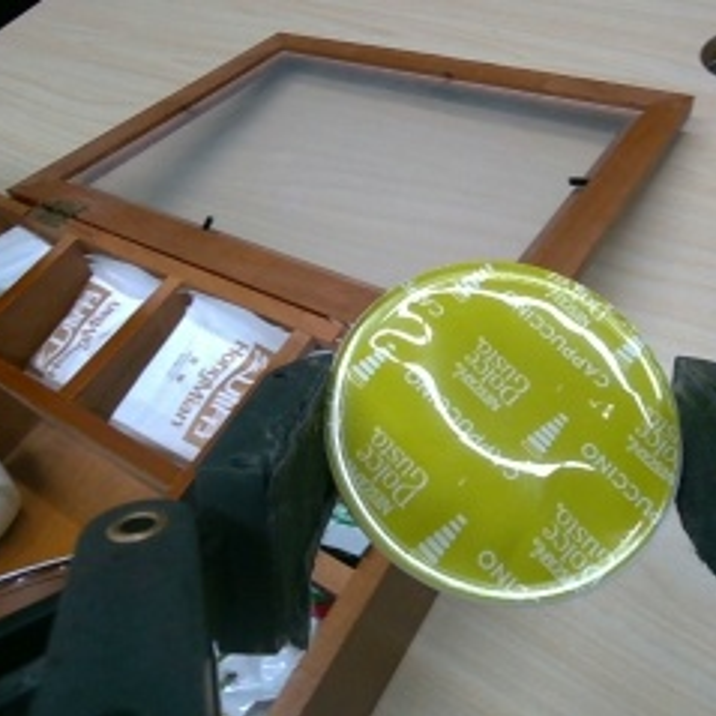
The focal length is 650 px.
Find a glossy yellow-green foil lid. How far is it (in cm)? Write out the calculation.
Location: (504, 426)
Edge pixels: (331, 432), (678, 432)
Span in pixels = 678 - 331 = 347 px
Physical span ≈ 4.6 cm
Depth = focal length * physical span / span in pixels = 650 * 4.6 / 347 = 8.6 cm
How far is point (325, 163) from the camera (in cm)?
34.3
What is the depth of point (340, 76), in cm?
38.5
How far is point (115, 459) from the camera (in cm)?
20.2
